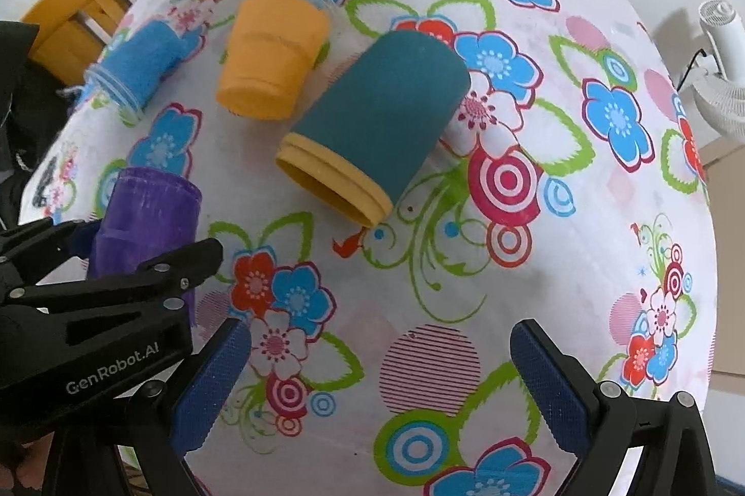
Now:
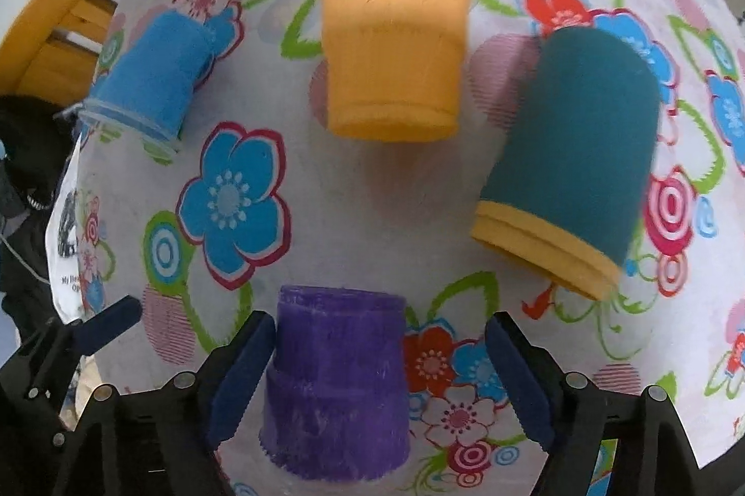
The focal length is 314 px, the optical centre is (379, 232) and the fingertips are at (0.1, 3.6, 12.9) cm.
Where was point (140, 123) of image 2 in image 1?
[119, 86]
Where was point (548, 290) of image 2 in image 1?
[358, 233]
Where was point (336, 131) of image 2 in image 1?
[226, 104]
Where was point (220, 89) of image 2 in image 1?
[177, 81]
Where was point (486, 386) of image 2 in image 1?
[298, 315]
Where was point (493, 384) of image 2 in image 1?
[305, 315]
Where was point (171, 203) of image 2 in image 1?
[125, 153]
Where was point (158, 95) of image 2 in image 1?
[134, 73]
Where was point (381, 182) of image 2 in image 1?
[251, 145]
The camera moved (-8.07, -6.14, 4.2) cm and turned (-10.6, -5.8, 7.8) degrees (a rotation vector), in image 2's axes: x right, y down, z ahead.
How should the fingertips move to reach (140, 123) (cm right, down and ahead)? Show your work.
In image 1: (119, 86)
Lens distortion: too large to triangulate
Depth ≈ 12.1 cm
Right of the camera ≈ -12.5 cm
Down from the camera ≈ -5.7 cm
Offset = (right, down, depth) - fingertips = (-12.5, -5.7, 12.1) - (0.1, 3.6, 12.9) = (-12.6, -9.3, -0.8) cm
Would the fingertips close on that exact spot? no
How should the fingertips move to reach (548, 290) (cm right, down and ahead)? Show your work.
In image 1: (358, 233)
Lens distortion: too large to triangulate
Depth ≈ 13.9 cm
Right of the camera ≈ 8.5 cm
Down from the camera ≈ 2.9 cm
Offset = (right, down, depth) - fingertips = (8.5, 2.9, 13.9) - (0.1, 3.6, 12.9) = (8.4, -0.7, 1.0) cm
Would the fingertips close on that exact spot? no
